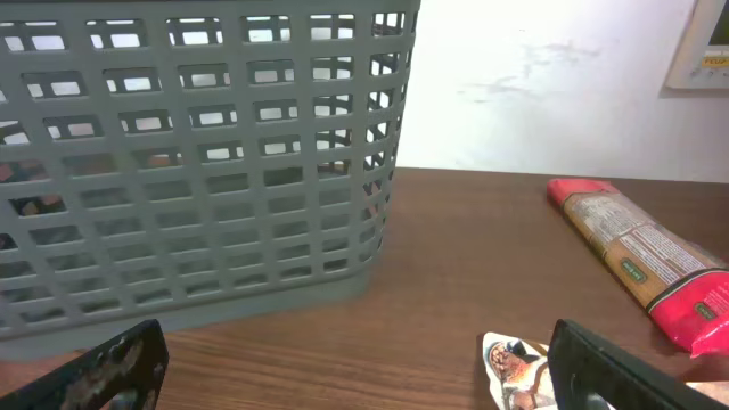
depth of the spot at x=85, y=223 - 0.231 m.
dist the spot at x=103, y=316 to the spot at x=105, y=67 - 0.191 m.
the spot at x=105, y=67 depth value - 0.184 m.
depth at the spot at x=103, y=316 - 0.277 m.
